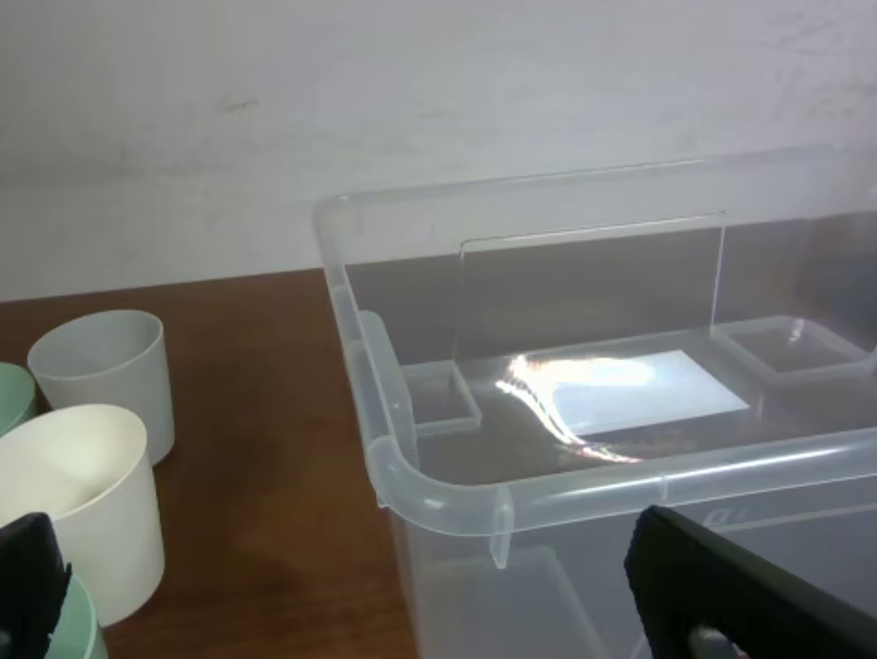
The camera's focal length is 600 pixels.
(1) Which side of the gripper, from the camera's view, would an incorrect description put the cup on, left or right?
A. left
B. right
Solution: B
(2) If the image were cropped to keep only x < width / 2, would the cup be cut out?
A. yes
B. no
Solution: B
